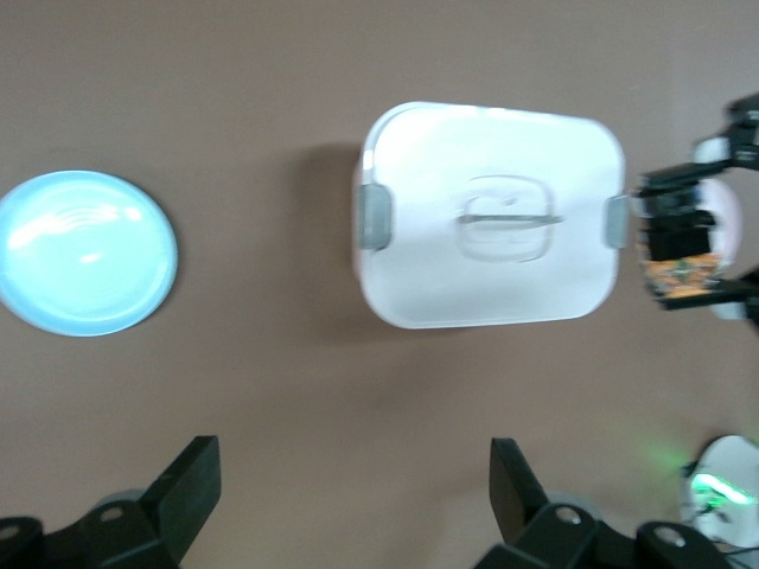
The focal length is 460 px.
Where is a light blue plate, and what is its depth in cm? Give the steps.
Position in the image: (88, 245)
Endpoints: (88, 172), (88, 336)
Size in pixels = 336 - 172 = 164 px
True size ~ 18.4 cm
Depth = focal length * true size / size in pixels = 460 * 18.4 / 164 = 51.6 cm
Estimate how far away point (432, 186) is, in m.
0.480
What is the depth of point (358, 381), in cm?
64.8
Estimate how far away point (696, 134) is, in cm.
77.8
